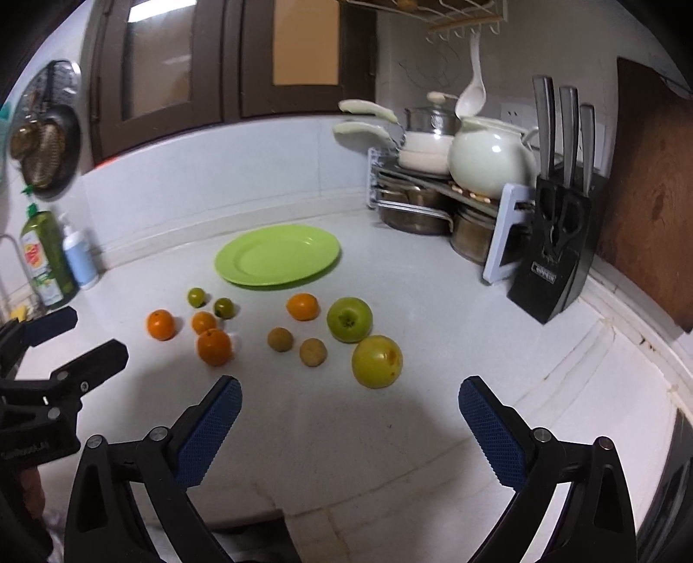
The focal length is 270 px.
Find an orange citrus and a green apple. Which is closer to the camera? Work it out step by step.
Orange citrus: at (304, 307), depth ≈ 31.4 cm
Green apple: at (350, 317), depth ≈ 28.0 cm
Comparison: 28.0 < 31.4
Answer: green apple
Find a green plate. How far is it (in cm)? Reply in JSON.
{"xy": [280, 255], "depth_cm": 46.2}
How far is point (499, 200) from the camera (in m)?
0.355
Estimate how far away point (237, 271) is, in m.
0.405
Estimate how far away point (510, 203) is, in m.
0.302
